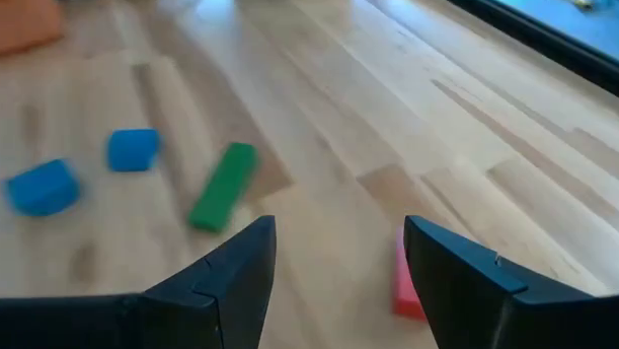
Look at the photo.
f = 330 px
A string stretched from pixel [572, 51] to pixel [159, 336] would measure 44.2 centimetres.
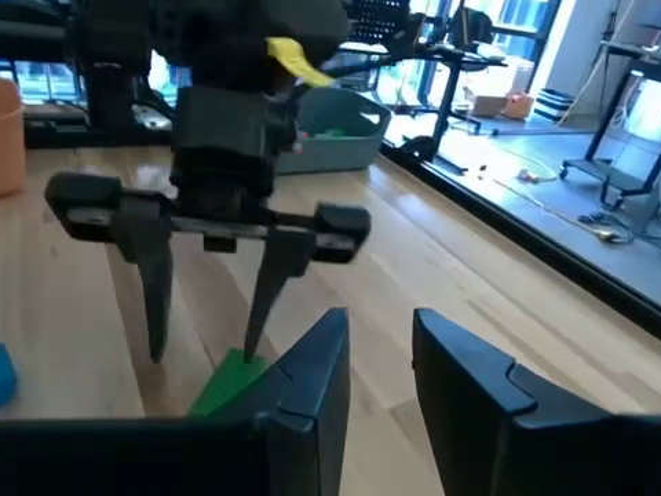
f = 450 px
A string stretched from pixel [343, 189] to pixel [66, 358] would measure 36.4 centimetres.
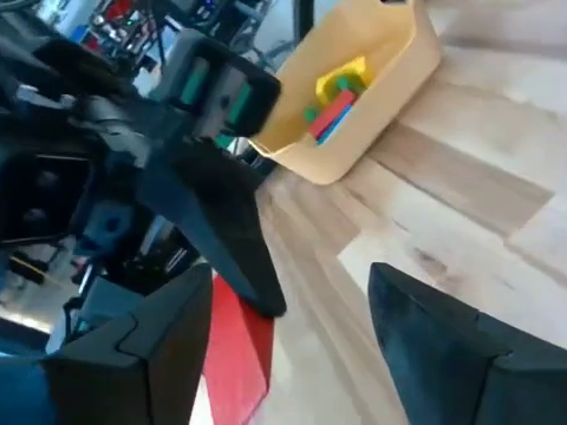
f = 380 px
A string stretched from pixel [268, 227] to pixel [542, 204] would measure 27.4 centimetres.
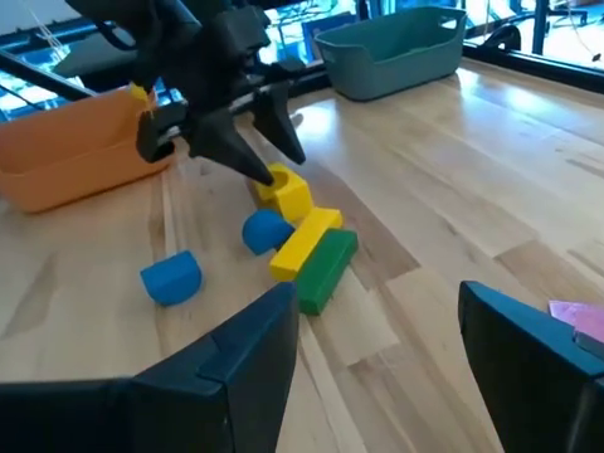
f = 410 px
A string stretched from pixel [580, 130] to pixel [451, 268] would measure 23.9 centimetres.
